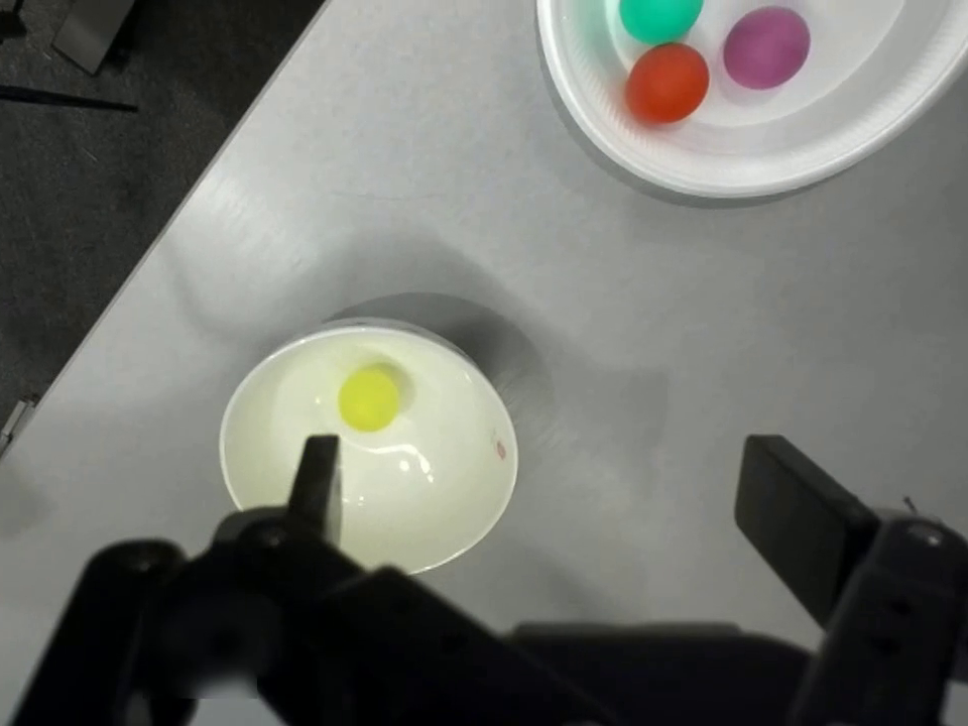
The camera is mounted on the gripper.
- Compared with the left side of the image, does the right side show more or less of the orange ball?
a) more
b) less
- a)
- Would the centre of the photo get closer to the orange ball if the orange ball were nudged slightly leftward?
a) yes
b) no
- a)
